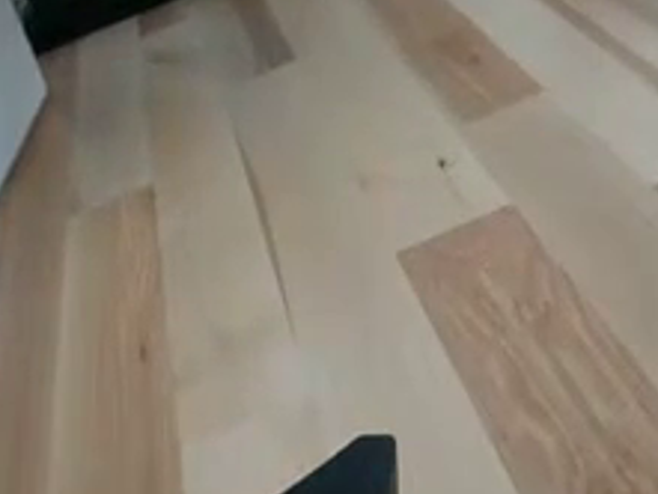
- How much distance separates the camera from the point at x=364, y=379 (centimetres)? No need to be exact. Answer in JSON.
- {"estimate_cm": 30}
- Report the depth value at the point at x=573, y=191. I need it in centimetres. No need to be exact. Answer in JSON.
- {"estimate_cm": 33}
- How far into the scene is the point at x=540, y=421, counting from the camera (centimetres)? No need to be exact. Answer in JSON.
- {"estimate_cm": 26}
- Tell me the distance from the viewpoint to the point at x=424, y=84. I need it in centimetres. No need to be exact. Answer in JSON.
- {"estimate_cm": 44}
